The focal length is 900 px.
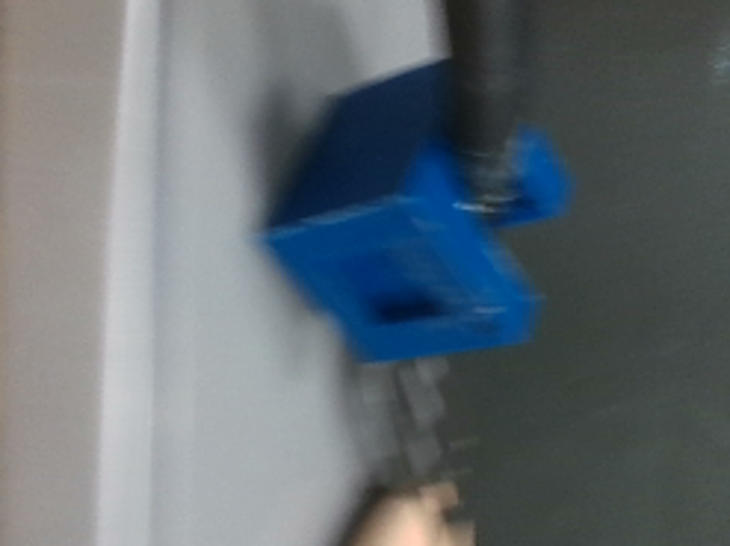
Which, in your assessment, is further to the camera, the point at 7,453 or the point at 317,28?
the point at 317,28

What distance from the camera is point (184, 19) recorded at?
0.504 ft

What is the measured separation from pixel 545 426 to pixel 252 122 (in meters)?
0.32

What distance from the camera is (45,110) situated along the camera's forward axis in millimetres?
147

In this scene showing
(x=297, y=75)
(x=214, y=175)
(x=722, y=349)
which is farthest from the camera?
(x=722, y=349)

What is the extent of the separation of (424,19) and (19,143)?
14.9 centimetres

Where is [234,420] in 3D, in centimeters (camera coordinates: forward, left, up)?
(18.5, 2.6, -3.0)

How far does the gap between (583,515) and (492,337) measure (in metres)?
0.30

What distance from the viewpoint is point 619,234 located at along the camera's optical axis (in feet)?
1.46

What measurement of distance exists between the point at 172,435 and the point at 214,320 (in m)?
0.02

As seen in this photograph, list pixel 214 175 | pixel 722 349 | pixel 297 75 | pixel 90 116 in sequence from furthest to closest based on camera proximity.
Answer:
pixel 722 349 → pixel 297 75 → pixel 214 175 → pixel 90 116

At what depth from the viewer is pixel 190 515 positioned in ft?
0.56

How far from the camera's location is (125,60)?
146mm

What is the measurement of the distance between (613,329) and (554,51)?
0.14 meters

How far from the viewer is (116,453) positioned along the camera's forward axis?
154 mm

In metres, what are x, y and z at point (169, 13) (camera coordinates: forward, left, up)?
(0.150, 0.031, 0.042)

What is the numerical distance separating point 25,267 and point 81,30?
39 millimetres

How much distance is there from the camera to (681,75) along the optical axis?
43.1 cm

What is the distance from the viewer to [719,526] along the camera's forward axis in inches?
16.59

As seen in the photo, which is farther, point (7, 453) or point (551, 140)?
point (551, 140)

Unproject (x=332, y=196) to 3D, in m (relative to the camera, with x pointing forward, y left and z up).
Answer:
(0.174, 0.006, 0.015)

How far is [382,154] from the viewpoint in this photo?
175 mm

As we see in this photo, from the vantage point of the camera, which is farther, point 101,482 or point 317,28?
point 317,28
